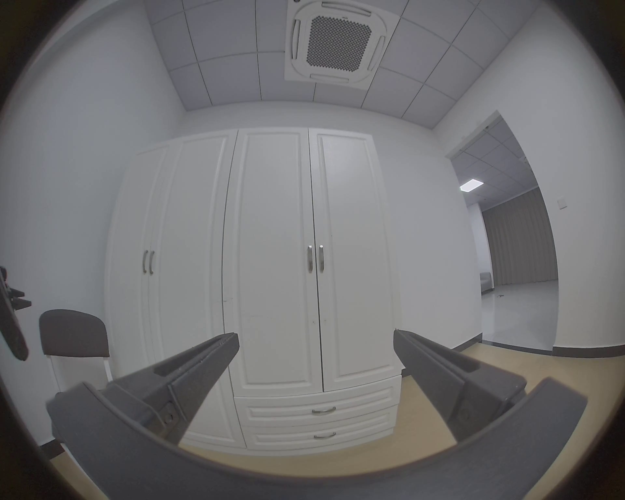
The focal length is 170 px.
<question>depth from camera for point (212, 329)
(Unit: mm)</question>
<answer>603</answer>
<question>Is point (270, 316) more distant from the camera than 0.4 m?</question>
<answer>Yes.</answer>
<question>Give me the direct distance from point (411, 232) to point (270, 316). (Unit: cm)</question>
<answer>140.2</answer>
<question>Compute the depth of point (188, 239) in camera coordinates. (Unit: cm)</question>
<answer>65.2</answer>
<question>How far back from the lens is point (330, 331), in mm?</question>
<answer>670</answer>
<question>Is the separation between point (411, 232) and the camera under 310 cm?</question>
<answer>Yes.</answer>
